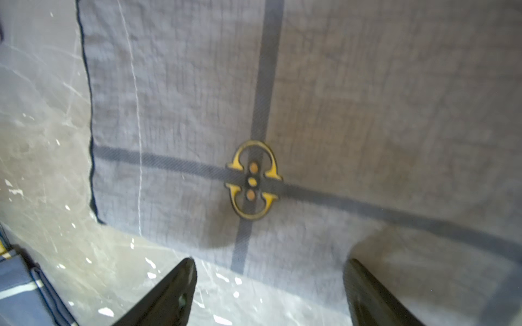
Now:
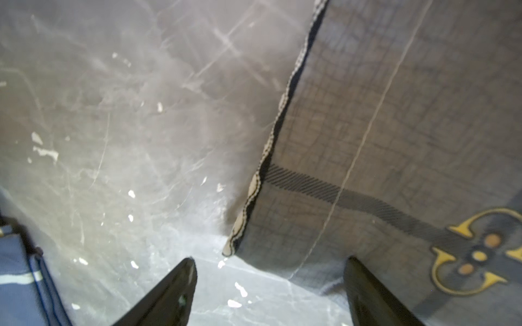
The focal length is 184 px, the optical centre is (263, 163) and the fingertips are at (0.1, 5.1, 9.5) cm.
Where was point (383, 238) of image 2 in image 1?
[195, 187]
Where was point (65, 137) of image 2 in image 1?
[21, 178]
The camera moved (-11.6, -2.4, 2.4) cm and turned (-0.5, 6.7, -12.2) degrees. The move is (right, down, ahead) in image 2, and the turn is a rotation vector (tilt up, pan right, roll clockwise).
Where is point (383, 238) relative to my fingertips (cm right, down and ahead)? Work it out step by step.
Match in image 1: (195, 187)
Lens distortion: small
Corrected for the turn = (195, 187) rotated by (0.5, -6.7, 12.2) degrees = (166, 169)
Parallax in x = 166 - 383 = -217 px
Pixels from centre = 166 - 263 = -97 px
Depth = (focal length · move right - pixels from centre · move ahead) / parallax = (184 · (-11.6) - (-97) · 2.4) / (-217) = (-2134.4 - (-232.8)) / (-217) = -1901.6 / (-217) = 8.8 cm
Right of the camera ≈ 5.7 cm
Down from the camera ≈ 3.3 cm
From the fingertips = (right, down, depth) - fingertips = (5.7, 3.3, 8.8) - (0.1, 5.1, 9.5) = (5.6, -1.8, -0.7) cm
Between the fingers? no
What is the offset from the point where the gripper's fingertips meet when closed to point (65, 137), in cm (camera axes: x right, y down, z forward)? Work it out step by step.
Match in image 1: (21, 178)
Lens distortion: small
Corrected for the turn = (21, 178) rotated by (0.5, -6.7, 12.2) degrees = (-46, 115)
Parallax in x = -46 - 65 = -111 px
Pixels from centre = -46 - 263 = -309 px
Depth = (focal length · move right - pixels from centre · move ahead) / parallax = (184 · (-11.6) - (-309) · 2.4) / (-111) = (-2134.4 - (-741.6)) / (-111) = -1392.8 / (-111) = 12.5 cm
Right of the camera ≈ -13.6 cm
Down from the camera ≈ -1.7 cm
From the fingertips = (right, down, depth) - fingertips = (-13.6, -1.7, 12.5) - (0.1, 5.1, 9.5) = (-13.7, -6.8, 3.0) cm
Between the fingers? no
